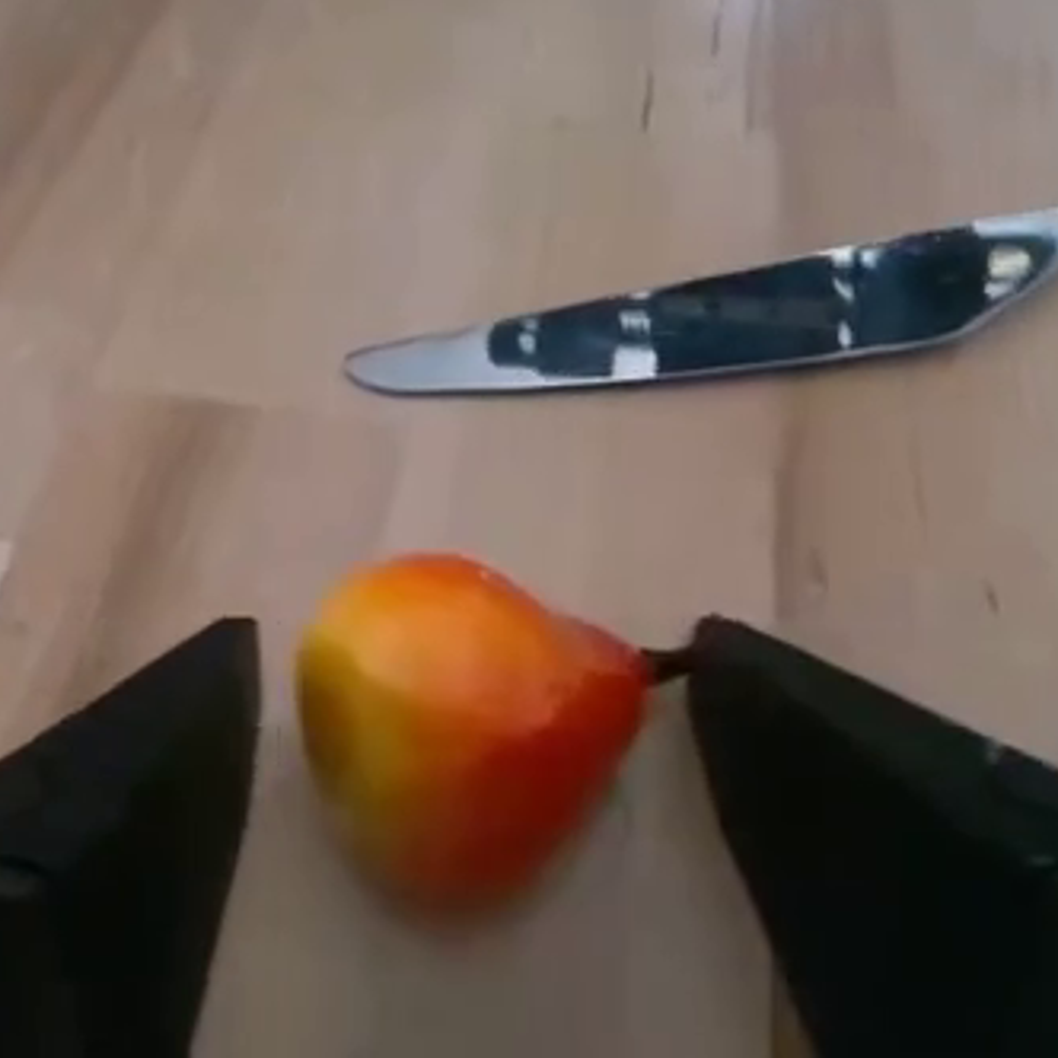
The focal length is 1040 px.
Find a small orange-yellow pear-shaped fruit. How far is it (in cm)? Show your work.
Position in the image: (466, 693)
Opposite edges: (299, 650), (589, 811)
Size in the image = √((589 − 299)² + (811 − 650)²) = 332 px
True size ≈ 3.0 cm
Depth = focal length × true size ÷ size in the image = 1040 × 3.0 ÷ 332 = 9.4 cm
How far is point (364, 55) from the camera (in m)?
0.184
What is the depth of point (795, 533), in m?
0.124
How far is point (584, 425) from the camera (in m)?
0.135
